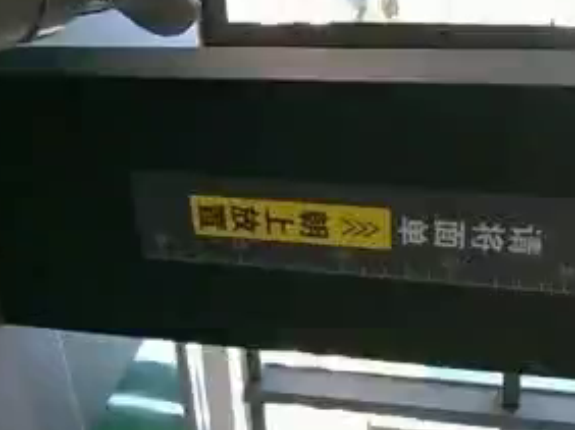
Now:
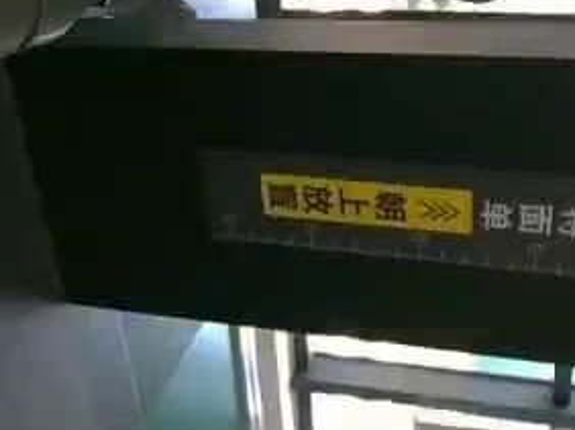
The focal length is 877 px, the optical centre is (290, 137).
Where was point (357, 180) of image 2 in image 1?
[281, 199]
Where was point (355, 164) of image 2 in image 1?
[279, 183]
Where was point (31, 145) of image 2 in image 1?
out of view
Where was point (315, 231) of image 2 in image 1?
[243, 249]
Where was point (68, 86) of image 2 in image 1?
[3, 113]
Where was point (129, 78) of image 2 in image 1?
[62, 104]
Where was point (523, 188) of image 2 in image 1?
[436, 205]
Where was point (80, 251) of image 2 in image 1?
[18, 271]
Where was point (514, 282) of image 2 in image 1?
[432, 294]
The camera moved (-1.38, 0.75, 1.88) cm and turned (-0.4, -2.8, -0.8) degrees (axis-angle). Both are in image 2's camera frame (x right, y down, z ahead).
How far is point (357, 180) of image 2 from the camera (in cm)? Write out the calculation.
In image 1: (281, 199)
Lens distortion: small
Corrected for the turn = (281, 199) rotated by (0.4, 2.8, 0.8) degrees = (323, 193)
Disparity in x = 323 − 357 = -34 px
Pixels from centre = 323 − 290 = 33 px
Depth = (focal length × move right − pixels from centre × move ahead) ÷ disparity = (877 × (-1.38) − 33 × 1.88) ÷ (-34) = (-1210.26 − 62.04) ÷ (-34) = -1272.3 ÷ (-34) = 37.4 cm
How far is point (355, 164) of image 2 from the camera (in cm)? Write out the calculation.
In image 1: (279, 183)
Lens distortion: small
Corrected for the turn = (279, 183) rotated by (0.4, 2.8, 0.8) degrees = (321, 177)
Disparity in x = 321 − 355 = -34 px
Pixels from centre = 321 − 290 = 31 px
Depth = (focal length × move right − pixels from centre × move ahead) ÷ disparity = (877 × (-1.38) − 31 × 1.88) ÷ (-34) = (-1210.26 − 58.28) ÷ (-34) = -1268.54 ÷ (-34) = 37.3 cm
